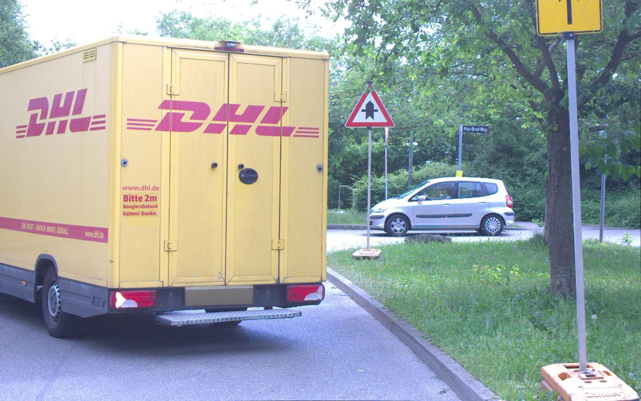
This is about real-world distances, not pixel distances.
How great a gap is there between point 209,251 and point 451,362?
2.22 meters

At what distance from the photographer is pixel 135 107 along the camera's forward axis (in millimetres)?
9252

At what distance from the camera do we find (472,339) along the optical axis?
9725 millimetres

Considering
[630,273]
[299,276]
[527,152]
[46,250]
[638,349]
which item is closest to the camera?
[638,349]

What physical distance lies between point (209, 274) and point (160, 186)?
851mm

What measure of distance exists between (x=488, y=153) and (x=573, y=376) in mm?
36096

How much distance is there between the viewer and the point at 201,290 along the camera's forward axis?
953 centimetres

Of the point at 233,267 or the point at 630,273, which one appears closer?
the point at 233,267

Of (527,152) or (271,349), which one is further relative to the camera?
(527,152)

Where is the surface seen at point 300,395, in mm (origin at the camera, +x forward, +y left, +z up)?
(8148, 127, -1408)

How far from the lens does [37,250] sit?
1133cm

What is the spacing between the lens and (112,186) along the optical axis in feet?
30.8

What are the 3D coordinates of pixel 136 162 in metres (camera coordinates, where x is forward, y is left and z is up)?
(9.23, 1.47, 0.27)

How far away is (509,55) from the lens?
13587 millimetres

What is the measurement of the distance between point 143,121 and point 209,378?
213 cm

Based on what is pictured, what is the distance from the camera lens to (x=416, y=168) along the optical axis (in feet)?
144

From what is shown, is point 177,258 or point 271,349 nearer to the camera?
point 177,258

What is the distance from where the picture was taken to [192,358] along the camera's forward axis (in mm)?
9721

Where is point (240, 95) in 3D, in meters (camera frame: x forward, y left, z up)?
(9.69, 0.66, 0.85)

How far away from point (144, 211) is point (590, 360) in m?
3.69

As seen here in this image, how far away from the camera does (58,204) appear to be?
420 inches

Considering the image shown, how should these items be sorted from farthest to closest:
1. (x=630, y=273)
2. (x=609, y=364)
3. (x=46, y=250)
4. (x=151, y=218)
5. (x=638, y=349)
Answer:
(x=630, y=273) > (x=46, y=250) > (x=151, y=218) > (x=638, y=349) > (x=609, y=364)

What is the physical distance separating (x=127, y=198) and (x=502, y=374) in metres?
3.31
